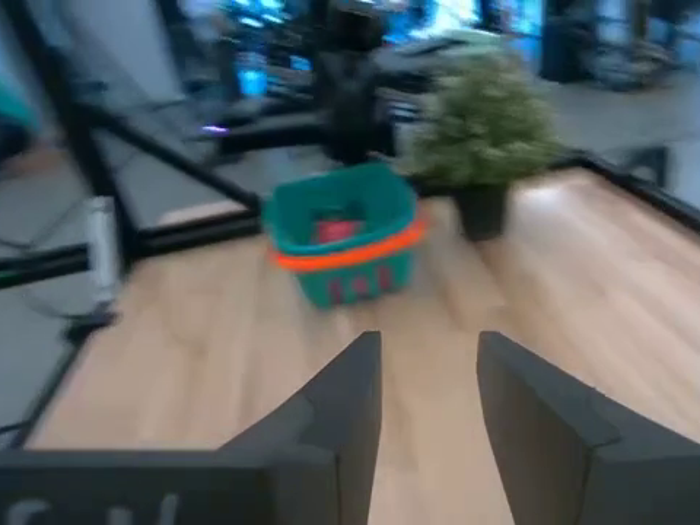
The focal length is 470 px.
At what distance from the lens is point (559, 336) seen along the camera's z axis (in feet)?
1.396

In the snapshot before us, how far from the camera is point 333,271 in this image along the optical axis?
0.494 m

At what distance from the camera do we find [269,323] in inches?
21.46

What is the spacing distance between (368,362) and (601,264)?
50.7 centimetres

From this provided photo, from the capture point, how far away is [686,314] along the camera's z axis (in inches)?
16.25

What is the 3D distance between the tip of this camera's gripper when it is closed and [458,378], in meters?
0.321

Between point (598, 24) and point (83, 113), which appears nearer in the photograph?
point (83, 113)

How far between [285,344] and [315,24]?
366 mm

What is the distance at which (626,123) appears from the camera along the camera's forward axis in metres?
3.386

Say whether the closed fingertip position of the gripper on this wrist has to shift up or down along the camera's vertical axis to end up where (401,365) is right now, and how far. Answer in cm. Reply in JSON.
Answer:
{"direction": "down", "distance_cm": 7.7}

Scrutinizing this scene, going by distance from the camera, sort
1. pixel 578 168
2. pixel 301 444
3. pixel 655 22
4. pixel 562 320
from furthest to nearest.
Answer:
pixel 655 22 > pixel 578 168 > pixel 562 320 > pixel 301 444

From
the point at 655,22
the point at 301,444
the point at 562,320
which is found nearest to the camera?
the point at 301,444

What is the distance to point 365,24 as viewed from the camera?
0.515 m

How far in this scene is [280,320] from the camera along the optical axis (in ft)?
1.791

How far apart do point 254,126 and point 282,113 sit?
79mm

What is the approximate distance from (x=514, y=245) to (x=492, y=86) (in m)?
0.195

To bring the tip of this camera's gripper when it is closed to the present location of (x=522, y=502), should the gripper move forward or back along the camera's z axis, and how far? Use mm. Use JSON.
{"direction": "back", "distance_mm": 29}

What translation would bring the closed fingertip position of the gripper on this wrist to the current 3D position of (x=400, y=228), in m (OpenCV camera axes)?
(0.032, -0.054, 0.374)

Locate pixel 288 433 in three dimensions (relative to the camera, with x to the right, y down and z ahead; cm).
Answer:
(-0.8, 2.2, 6.1)

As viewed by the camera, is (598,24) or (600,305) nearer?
(600,305)

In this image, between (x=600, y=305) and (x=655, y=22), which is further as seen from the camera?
(x=655, y=22)

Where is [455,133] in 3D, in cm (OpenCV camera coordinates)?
(11.4, -13.9, 49.9)

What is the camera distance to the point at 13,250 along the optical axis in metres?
0.857

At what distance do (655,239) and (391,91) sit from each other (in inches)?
14.06

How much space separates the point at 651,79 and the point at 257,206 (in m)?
4.765

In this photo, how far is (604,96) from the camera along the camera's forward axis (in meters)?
4.111

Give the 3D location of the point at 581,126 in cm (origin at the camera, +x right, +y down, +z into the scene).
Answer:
(182.4, -107.5, 355.7)
